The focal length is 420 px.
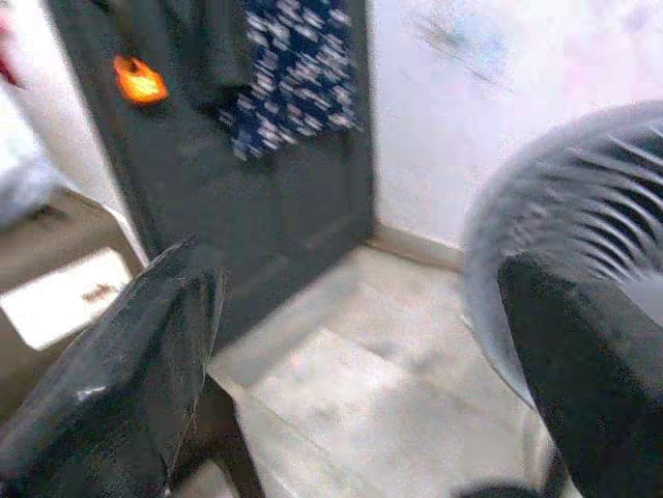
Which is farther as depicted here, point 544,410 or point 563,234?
point 563,234

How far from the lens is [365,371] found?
1040mm

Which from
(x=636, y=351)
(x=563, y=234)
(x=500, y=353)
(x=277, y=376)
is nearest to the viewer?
(x=636, y=351)

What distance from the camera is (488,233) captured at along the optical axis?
1.060 ft

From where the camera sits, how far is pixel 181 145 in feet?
2.963

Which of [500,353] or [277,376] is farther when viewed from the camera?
[277,376]

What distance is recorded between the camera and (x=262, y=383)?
105.9cm

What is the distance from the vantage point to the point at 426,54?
1.116m

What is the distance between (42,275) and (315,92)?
0.815m

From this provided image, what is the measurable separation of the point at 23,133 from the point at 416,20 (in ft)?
3.164

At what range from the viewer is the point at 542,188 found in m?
0.286

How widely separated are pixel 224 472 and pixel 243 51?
732mm

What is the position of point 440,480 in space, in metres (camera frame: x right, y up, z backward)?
(0.212, -0.456, -0.813)

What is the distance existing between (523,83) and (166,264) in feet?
3.587

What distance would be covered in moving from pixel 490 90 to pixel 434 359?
0.677 meters

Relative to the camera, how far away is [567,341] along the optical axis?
2.89 inches

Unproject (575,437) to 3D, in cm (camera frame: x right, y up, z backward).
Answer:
(4.2, -3.3, -7.3)

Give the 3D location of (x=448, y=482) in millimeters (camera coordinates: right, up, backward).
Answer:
(224, -458, -808)

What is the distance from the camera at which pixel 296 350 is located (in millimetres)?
1133

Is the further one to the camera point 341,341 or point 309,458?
point 341,341

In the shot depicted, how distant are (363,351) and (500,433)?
368 millimetres

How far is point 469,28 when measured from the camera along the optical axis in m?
1.015

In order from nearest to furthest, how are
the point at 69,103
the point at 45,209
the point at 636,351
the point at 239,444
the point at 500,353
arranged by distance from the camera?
the point at 636,351 < the point at 500,353 < the point at 45,209 < the point at 239,444 < the point at 69,103
